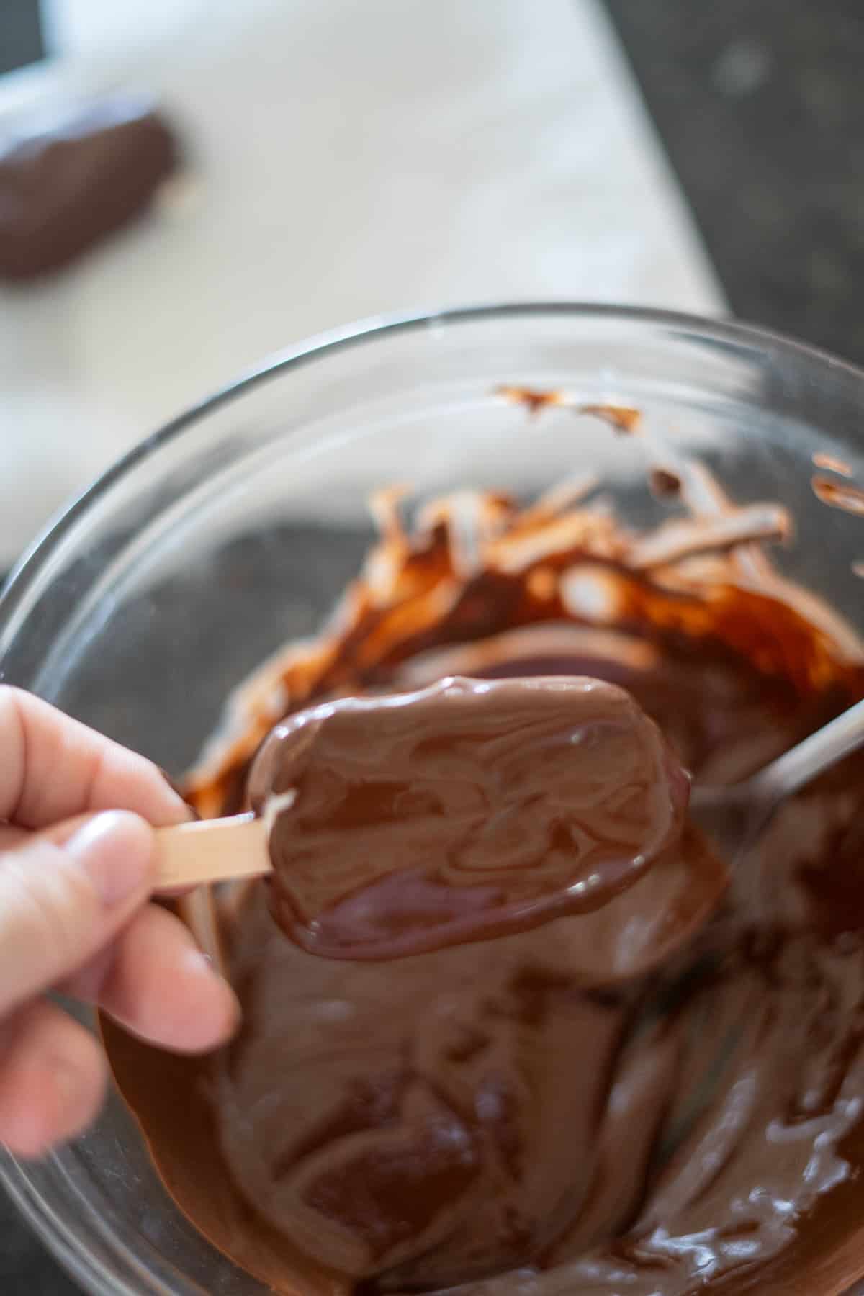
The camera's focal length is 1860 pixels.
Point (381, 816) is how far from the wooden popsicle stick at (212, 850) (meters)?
0.033
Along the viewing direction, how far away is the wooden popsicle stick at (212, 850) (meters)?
0.351
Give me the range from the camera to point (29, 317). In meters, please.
0.523
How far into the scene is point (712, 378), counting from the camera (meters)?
0.418
